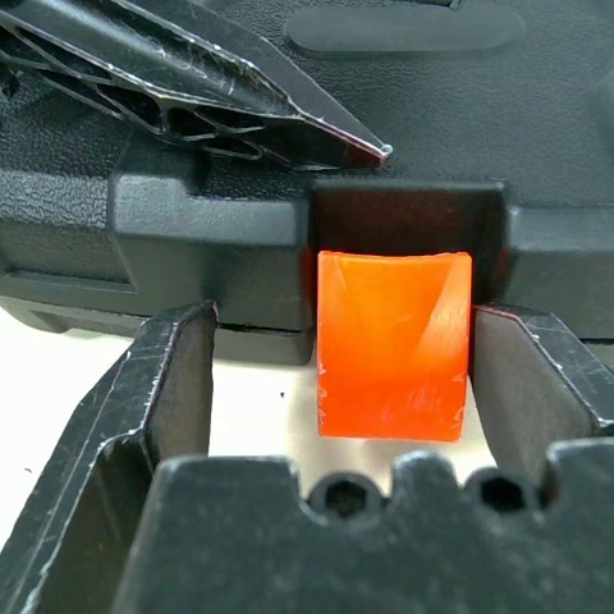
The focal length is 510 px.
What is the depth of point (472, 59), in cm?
11.5
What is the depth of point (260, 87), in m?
0.090
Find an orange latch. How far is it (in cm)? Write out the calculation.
Pixel: (394, 343)
Edge pixels: (393, 439), (394, 256)
Size in pixels = sqrt((394 - 393)**2 + (439 - 256)**2) = 183 px
True size ~ 3.7 cm
Distance from the camera = focal length * true size / size in pixels = 510 * 3.7 / 183 = 10.3 cm
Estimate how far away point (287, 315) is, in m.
0.110
